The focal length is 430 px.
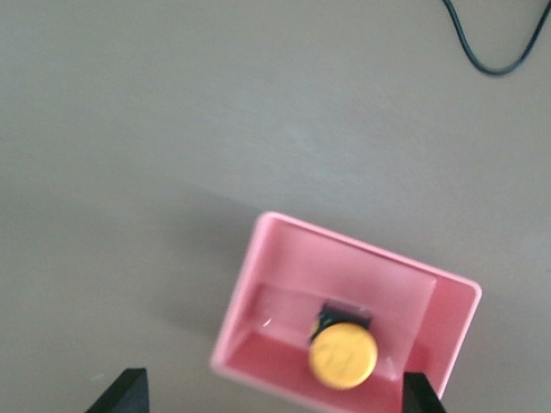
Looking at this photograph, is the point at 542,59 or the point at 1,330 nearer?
the point at 542,59

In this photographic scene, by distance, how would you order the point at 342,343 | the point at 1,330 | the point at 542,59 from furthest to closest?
the point at 1,330 → the point at 542,59 → the point at 342,343

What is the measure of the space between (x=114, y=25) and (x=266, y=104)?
0.439 ft

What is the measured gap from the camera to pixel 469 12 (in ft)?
1.030

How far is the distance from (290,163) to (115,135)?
139 mm

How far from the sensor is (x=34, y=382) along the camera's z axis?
364mm

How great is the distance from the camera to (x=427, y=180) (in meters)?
0.320

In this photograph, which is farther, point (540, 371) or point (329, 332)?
point (540, 371)

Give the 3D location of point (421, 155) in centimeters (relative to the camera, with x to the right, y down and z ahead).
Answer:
(11.0, -3.8, 32.0)

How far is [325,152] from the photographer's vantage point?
0.329m

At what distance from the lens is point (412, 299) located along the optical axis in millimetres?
322

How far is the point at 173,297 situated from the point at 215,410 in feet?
0.319

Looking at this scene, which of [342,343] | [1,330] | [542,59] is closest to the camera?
[342,343]

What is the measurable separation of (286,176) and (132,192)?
0.402 ft

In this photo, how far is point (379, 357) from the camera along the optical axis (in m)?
0.326

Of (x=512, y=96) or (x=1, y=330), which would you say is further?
(x=1, y=330)

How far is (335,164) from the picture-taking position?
0.328 meters

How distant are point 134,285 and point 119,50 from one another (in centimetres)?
18.4

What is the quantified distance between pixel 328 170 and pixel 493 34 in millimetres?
158

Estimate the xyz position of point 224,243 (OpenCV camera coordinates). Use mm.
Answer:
(-40, 29, 341)

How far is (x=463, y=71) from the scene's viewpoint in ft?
1.034

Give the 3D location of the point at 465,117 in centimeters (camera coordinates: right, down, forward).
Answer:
(14.2, -6.6, 31.5)

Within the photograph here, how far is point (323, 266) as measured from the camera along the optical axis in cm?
32.9
